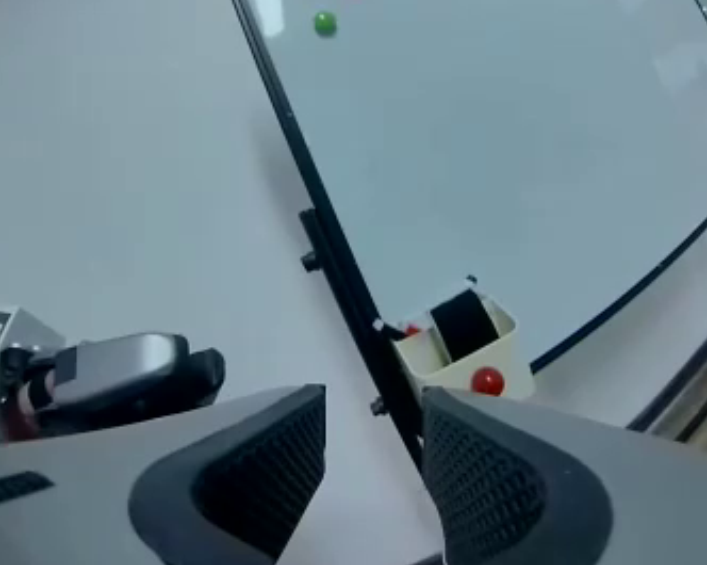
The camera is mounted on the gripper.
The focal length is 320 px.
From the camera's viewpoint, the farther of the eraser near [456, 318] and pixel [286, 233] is pixel [286, 233].
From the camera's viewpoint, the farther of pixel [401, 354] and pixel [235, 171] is pixel [235, 171].
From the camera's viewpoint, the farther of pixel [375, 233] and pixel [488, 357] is pixel [375, 233].
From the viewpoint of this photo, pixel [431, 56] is 352 mm away.
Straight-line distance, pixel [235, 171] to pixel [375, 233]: 488 mm.
